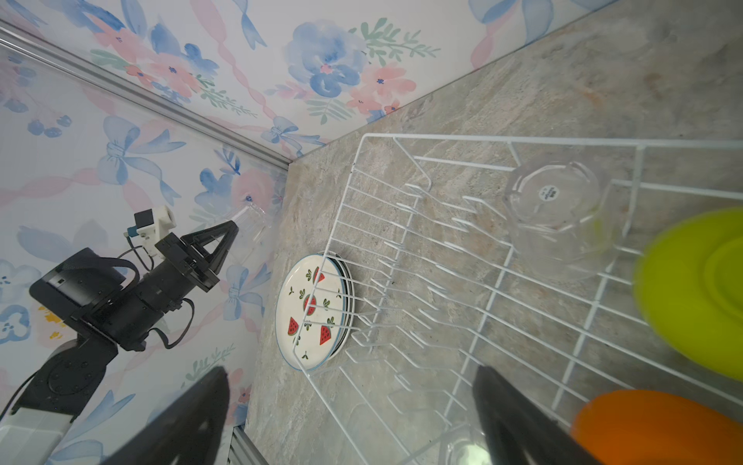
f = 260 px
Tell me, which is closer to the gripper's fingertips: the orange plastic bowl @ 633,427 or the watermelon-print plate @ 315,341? orange plastic bowl
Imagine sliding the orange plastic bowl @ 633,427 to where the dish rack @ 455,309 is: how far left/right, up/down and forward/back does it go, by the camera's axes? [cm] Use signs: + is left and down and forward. (5.6, -2.9, 16.8)
